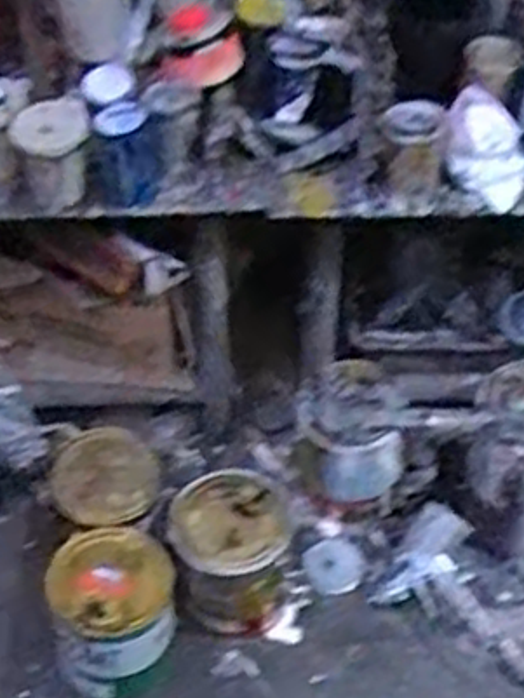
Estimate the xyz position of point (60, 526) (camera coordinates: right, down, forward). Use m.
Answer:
(-0.295, 0.260, 1.555)

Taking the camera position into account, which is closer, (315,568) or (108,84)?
(108,84)

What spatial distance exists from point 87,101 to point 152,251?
0.218 metres

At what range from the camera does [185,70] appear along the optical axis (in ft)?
4.520

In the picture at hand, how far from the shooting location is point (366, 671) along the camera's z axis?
150.7 centimetres

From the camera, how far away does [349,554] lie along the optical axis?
5.521 feet

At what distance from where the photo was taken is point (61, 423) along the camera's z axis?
176.7 centimetres

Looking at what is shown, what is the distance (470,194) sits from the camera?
53.90 inches

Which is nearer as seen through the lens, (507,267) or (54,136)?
(54,136)

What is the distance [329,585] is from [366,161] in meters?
0.662

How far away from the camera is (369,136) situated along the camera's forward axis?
1376 mm

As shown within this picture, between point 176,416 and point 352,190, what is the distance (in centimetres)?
55.3

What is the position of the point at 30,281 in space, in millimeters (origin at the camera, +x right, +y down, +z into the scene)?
(-357, -104, 1654)

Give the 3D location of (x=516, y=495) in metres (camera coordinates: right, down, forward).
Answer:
(0.384, 0.221, 1.634)

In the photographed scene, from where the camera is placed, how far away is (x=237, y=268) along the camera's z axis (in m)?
1.568

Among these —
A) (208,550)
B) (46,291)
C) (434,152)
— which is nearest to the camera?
(434,152)

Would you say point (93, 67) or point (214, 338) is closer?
point (93, 67)

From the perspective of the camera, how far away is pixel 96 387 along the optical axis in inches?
67.53

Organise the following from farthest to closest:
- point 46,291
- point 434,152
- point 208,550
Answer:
point 46,291, point 208,550, point 434,152

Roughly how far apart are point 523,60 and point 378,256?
1.139 ft

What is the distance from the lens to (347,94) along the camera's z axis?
4.645 ft

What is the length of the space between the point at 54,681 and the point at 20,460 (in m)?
0.379

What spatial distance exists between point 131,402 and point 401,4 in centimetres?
72.6
